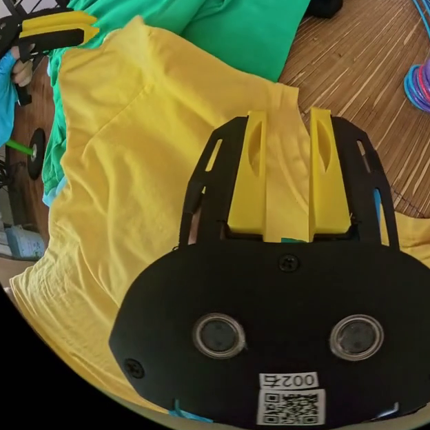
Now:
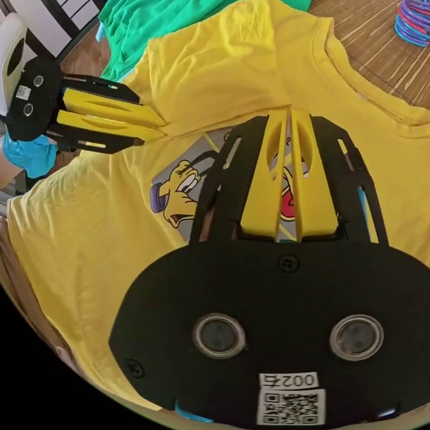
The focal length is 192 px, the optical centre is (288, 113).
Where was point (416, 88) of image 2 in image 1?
[426, 187]
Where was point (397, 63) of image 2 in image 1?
[406, 150]
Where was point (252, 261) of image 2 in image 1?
on the gripper
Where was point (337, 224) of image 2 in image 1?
on the gripper
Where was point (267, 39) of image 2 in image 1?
hidden
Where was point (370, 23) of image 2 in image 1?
[373, 81]
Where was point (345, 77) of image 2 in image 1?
hidden
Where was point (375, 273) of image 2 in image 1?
on the gripper
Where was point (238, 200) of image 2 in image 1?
on the gripper
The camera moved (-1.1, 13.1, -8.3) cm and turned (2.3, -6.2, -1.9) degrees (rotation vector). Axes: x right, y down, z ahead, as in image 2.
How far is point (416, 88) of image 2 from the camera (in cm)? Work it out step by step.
Match in image 1: (426, 187)
Lens distortion: too large to triangulate
Depth by eye ≈ 23.8 cm
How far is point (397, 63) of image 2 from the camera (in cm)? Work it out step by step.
Match in image 1: (406, 150)
Lens distortion: too large to triangulate
Depth by eye ≈ 25.9 cm
